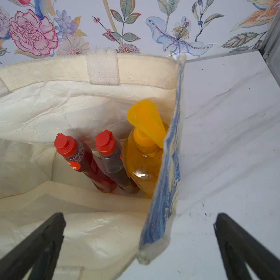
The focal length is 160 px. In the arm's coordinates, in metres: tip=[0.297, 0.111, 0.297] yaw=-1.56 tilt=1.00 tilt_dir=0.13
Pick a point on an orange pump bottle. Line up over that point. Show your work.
Orange pump bottle: pixel (144, 155)
Where the gripper would land: (163, 230)
Offset right in the image: about -0.010 m
Offset up in the image: about 0.079 m
Image right, in the arm's axes = (cos(yaw), sin(yaw)) = (cos(-1.56), sin(-1.56)) = (0.011, -1.000)
Image up, in the arm's axes = (-sin(yaw), cos(yaw)) = (1.000, 0.011)
Move = offset right * image right + offset up * image up = -0.010 * (0.011, -1.000) + 0.079 * (1.000, 0.011) = (0.079, 0.011) m
Goal = tip + move = (0.297, 0.111) + (0.079, 0.011) = (0.376, 0.122) m
Length of the move = sqrt(0.079^2 + 0.011^2) = 0.080 m
Lined up to begin with (within 0.02 m)? 0.080 >= 0.02, so no
